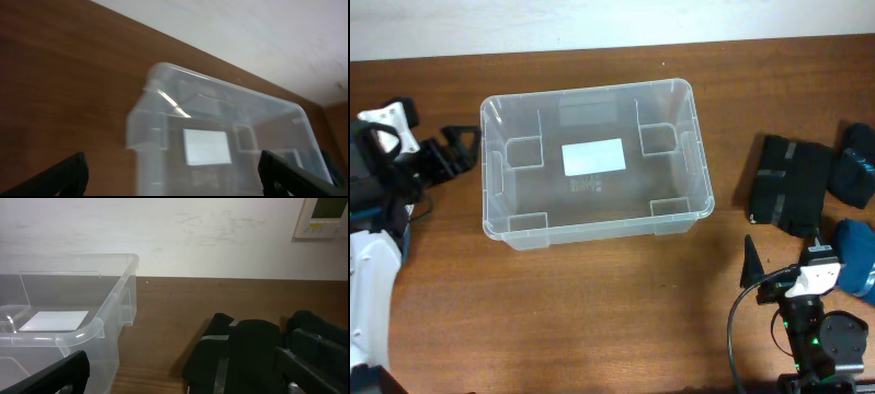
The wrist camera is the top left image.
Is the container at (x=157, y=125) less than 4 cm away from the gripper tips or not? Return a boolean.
false

